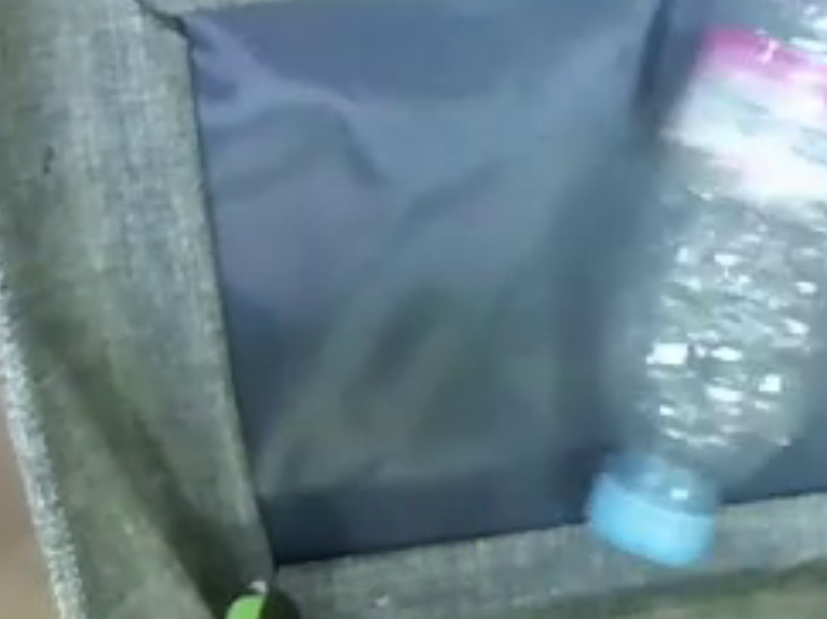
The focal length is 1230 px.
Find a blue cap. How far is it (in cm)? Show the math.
Position in the image: (644, 522)
Endpoints: (589, 499), (712, 526)
Span in the image = √((712 − 589)² + (526 − 499)²) = 126 px
Physical span ≈ 3.5 cm
Depth = focal length × physical span ÷ span in the image = 1230 × 3.5 ÷ 126 = 34.2 cm
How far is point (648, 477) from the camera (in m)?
0.338
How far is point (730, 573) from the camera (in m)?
0.354
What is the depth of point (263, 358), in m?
0.323
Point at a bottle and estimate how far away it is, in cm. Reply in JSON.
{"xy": [791, 113], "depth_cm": 30.1}
